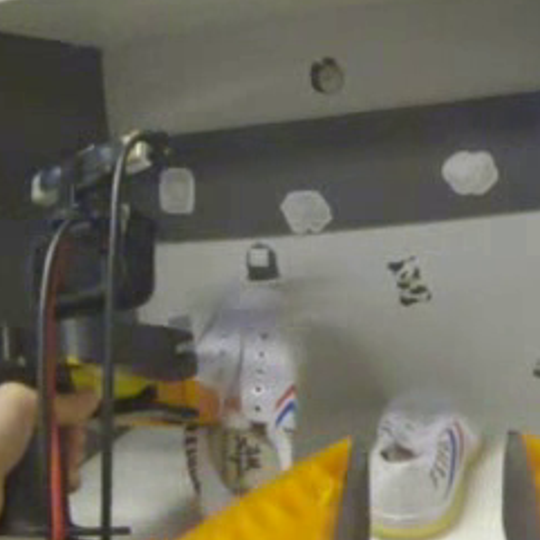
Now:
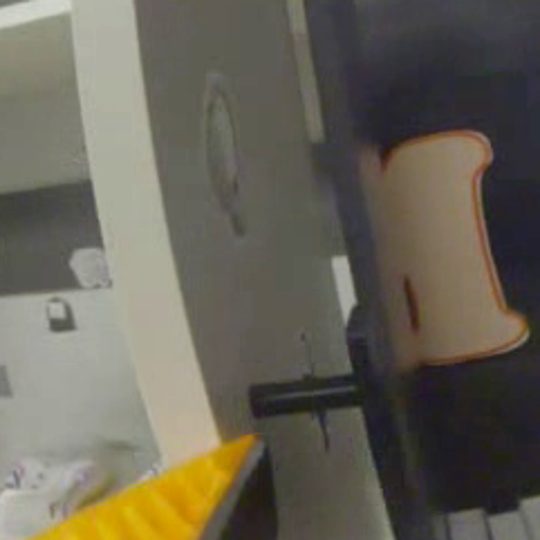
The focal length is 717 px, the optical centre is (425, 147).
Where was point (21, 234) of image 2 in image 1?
[223, 174]
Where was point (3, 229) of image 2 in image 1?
[203, 169]
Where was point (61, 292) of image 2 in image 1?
[265, 238]
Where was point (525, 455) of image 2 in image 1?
out of view
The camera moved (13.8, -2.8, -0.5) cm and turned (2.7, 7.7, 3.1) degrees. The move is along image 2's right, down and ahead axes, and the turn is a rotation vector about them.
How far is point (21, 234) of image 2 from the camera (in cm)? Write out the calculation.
Match in image 1: (223, 174)
Lens distortion: too large to triangulate
Depth ≈ 67.2 cm
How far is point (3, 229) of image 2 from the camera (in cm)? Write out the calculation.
Match in image 1: (203, 169)
Lens distortion: too large to triangulate
Depth ≈ 67.1 cm
